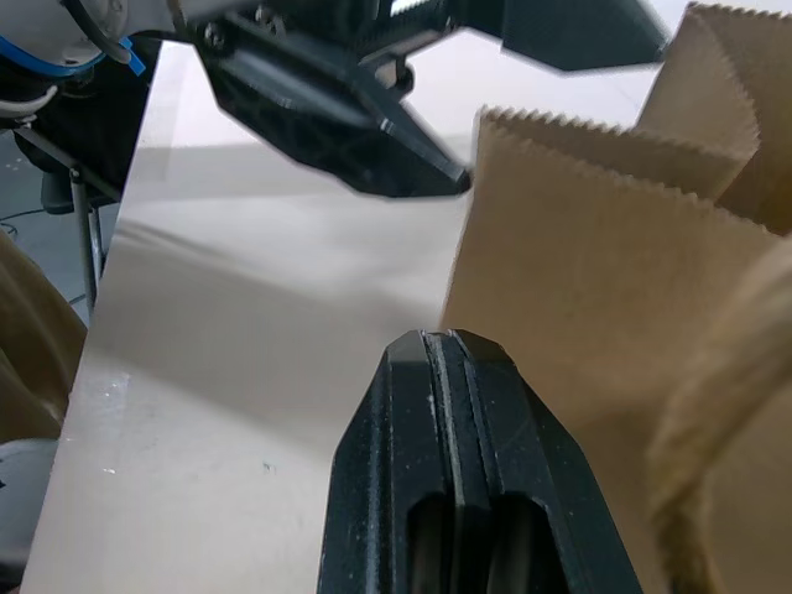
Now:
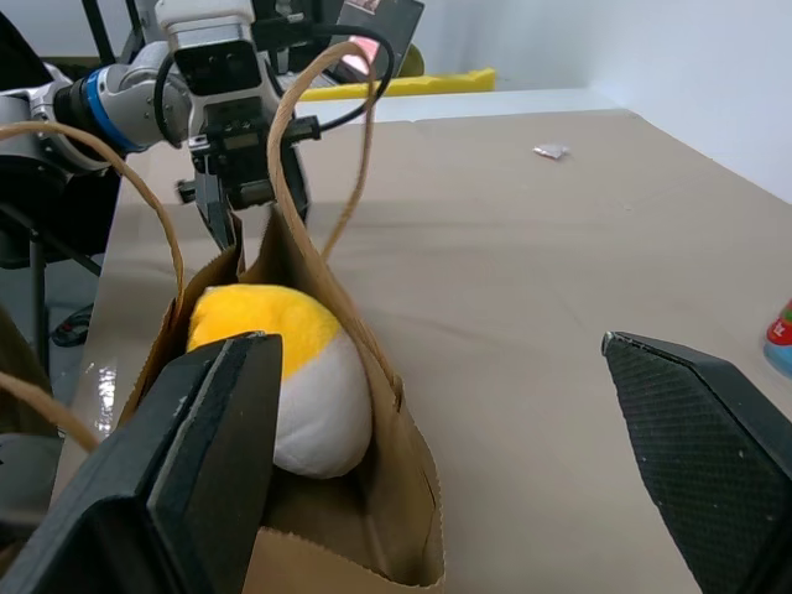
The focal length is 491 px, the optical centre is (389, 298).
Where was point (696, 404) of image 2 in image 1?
on the gripper
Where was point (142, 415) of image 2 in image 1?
on the gripper
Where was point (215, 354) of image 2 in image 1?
on the gripper
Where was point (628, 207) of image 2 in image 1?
out of view
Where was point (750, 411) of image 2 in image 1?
on the gripper
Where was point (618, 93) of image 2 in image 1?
out of view
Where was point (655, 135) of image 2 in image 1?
out of view
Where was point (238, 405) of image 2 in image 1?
on the gripper
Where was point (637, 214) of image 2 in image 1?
out of view
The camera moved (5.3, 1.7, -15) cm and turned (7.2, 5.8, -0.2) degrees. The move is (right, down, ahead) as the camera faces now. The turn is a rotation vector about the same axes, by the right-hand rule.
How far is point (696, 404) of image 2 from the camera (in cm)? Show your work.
In image 1: it moves with the camera, so can't triangulate
Depth by eye ≈ 7.2 cm
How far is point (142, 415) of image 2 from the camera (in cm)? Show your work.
In image 1: it moves with the camera, so can't triangulate
Depth by eye ≈ 6.5 cm
